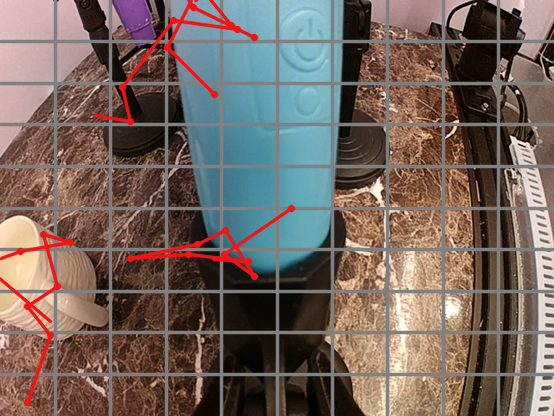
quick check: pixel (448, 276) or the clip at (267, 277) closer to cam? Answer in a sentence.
Between pixel (448, 276) and the clip at (267, 277), the one that comes first in depth is the clip at (267, 277).
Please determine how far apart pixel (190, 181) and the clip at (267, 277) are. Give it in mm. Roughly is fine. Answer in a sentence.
The distance separating pixel (190, 181) and the clip at (267, 277) is roughly 261 millimeters.
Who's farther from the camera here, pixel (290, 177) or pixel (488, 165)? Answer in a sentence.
Between pixel (290, 177) and pixel (488, 165), the greater distance from the camera belongs to pixel (488, 165).
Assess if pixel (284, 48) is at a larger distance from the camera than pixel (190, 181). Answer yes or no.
No
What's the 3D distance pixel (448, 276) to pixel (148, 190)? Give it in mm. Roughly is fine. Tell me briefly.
distance from pixel (448, 276) to pixel (148, 190) is roughly 316 millimeters
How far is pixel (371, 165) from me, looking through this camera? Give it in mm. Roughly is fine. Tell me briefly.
Along the camera's viewing axis, pixel (371, 165) is 289 millimeters out.
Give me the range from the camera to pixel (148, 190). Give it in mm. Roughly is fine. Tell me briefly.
The depth of pixel (148, 190) is 304 millimeters.
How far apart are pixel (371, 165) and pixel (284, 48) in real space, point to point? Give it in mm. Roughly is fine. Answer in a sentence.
The direct distance between pixel (371, 165) and pixel (284, 48) works out to 267 millimeters.
